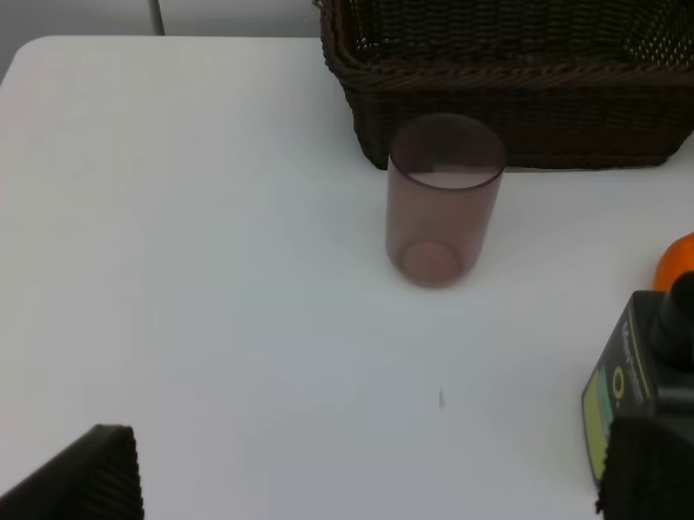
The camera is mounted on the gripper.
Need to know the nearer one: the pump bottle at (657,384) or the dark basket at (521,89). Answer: The pump bottle.
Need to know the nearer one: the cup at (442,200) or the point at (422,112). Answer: The cup at (442,200).
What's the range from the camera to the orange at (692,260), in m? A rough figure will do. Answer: 0.43 m.
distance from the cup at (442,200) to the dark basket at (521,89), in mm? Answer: 120 mm.
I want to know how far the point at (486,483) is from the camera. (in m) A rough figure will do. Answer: 0.38 m.
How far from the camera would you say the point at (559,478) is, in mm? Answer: 387 mm.
